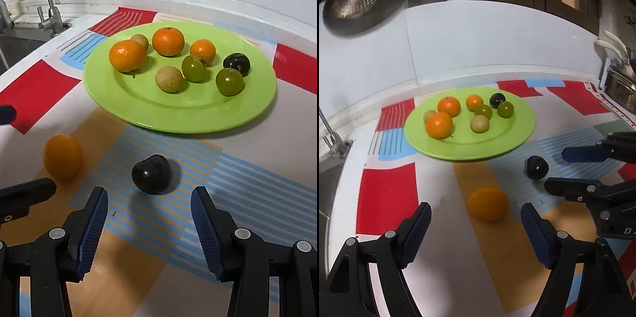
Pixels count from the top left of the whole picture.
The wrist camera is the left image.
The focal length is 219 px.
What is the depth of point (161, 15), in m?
0.33
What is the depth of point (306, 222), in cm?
12.5
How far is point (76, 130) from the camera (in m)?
0.20
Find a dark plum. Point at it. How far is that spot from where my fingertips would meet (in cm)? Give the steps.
Where the fingertips would meet: at (151, 193), depth ≈ 12.9 cm
Dark plum: at (151, 173), depth ≈ 14.1 cm
Ahead = object depth − fingertip depth = 14.1 − 12.9 = 1.2 cm
Right of the fingertips ≈ 0.1 cm
Down from the fingertips ≈ -1.0 cm
Distance = √(ahead² + right² + down²) = √(1.2² + 0.1² + (-1.0)²) = 1.6 cm
